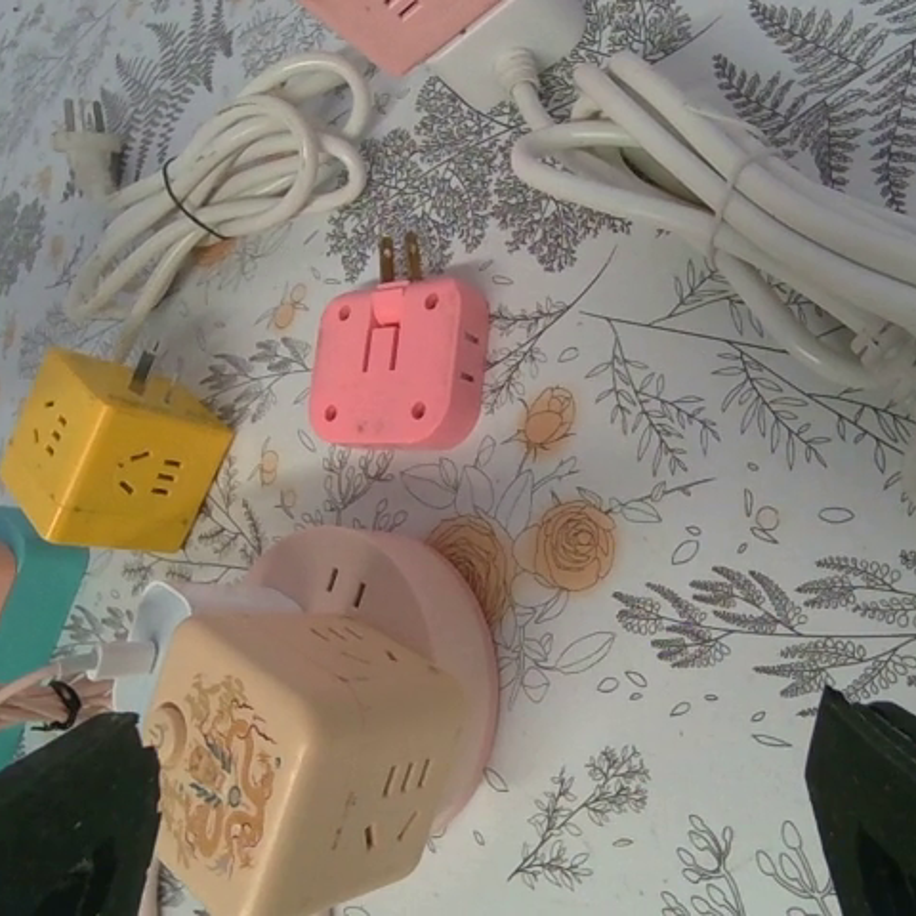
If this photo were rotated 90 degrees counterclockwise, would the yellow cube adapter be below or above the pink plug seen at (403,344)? below
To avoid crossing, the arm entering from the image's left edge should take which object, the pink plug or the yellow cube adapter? the yellow cube adapter
